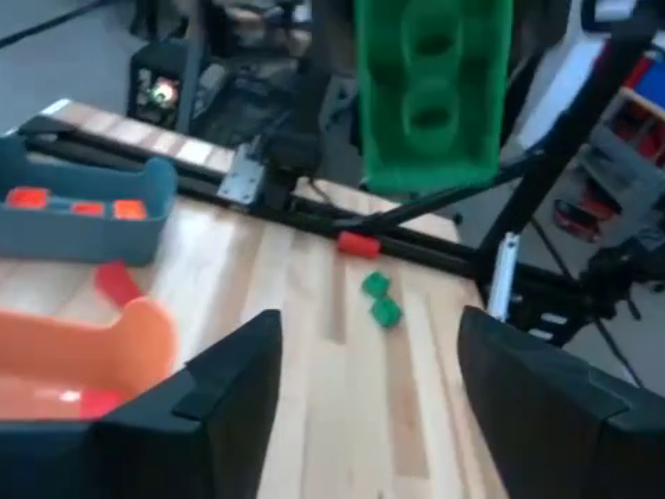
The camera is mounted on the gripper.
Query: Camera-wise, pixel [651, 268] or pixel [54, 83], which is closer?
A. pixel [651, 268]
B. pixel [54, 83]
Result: A
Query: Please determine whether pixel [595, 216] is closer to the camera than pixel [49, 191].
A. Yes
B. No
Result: B
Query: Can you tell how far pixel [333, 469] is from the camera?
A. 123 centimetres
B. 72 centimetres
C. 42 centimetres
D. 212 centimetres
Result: C
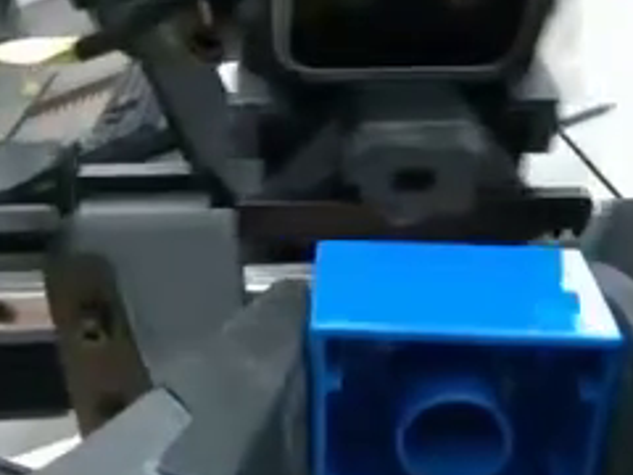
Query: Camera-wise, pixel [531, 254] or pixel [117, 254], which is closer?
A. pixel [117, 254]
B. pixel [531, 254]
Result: B
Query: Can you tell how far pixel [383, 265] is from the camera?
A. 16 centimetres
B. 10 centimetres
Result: B
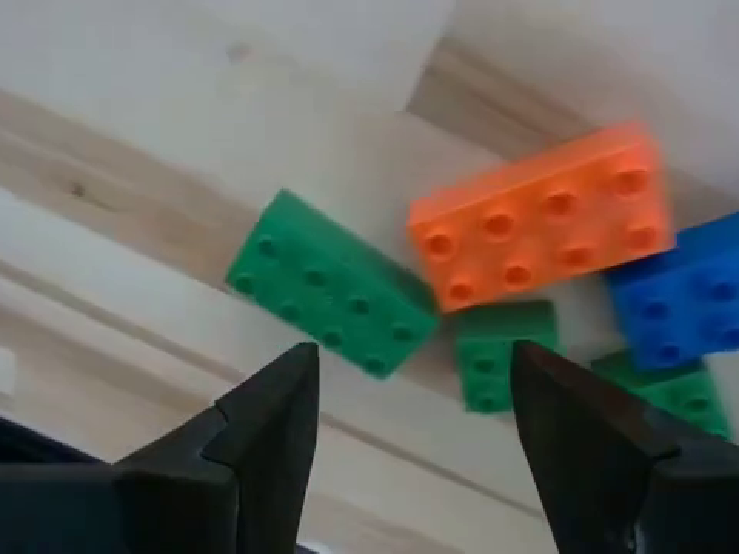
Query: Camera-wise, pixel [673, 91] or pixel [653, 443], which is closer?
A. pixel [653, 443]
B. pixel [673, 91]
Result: A
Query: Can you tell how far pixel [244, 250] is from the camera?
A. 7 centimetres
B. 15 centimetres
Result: B
